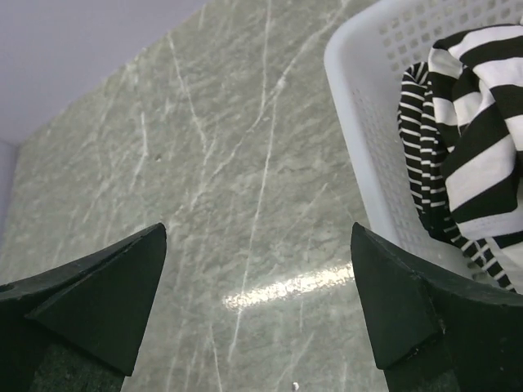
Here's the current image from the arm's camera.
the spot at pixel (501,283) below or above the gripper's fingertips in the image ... below
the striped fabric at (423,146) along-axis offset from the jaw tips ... 9.9cm
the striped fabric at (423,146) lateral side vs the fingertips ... right
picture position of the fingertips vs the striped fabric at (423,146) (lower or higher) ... lower
